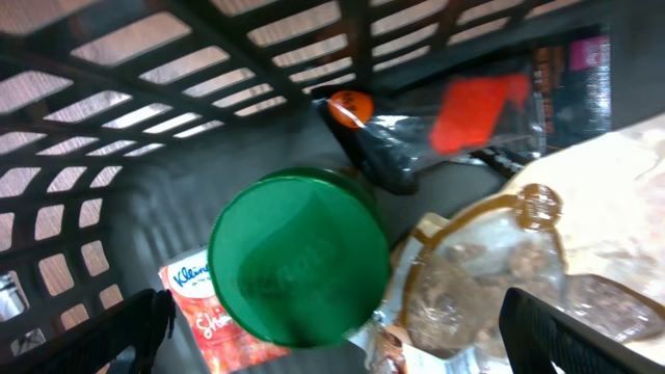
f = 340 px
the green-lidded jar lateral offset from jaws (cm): left: 1.1
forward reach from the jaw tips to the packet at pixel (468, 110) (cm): 8.8
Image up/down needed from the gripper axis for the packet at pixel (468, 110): up
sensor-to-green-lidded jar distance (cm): 11.7
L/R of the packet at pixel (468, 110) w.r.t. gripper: right
